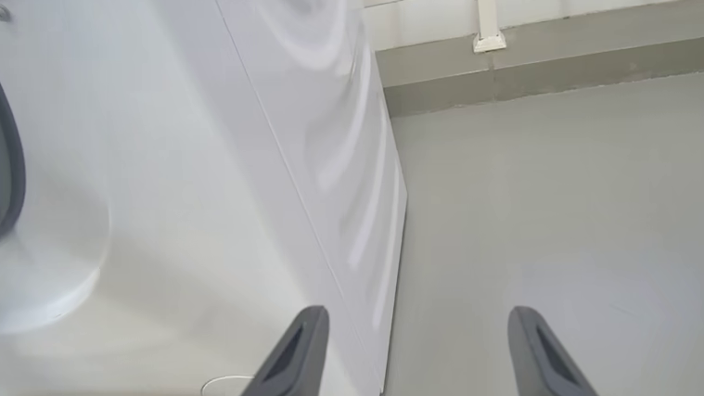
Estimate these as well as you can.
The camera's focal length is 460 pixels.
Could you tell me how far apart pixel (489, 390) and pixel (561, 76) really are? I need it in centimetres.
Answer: 72.9 cm
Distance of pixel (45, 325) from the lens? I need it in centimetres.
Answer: 39.8 cm
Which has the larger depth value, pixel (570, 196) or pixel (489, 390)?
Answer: pixel (570, 196)
